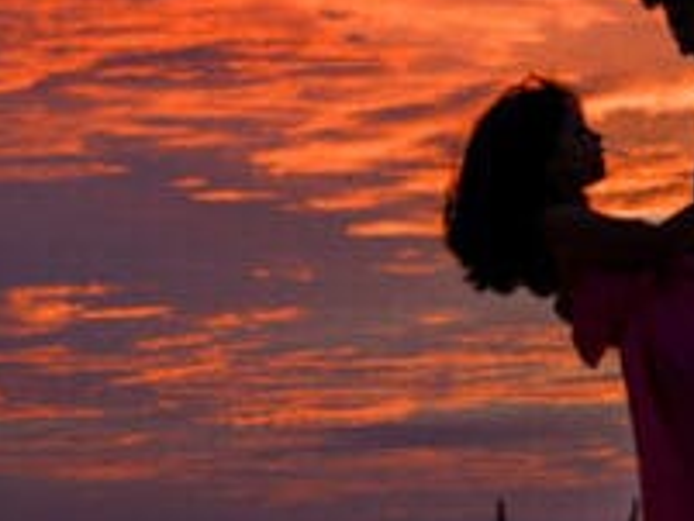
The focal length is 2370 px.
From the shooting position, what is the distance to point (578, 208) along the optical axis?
545 centimetres

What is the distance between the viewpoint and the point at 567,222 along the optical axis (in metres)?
5.43

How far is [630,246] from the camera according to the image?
5.35 meters

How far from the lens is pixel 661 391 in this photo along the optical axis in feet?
17.7

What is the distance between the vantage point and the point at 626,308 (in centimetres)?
544

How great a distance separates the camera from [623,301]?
17.8ft

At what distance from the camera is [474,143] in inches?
219

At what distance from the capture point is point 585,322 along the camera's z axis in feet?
18.1

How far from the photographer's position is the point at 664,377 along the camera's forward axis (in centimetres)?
537

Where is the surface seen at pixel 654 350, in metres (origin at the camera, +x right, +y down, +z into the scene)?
(0.70, 0.21, 5.40)
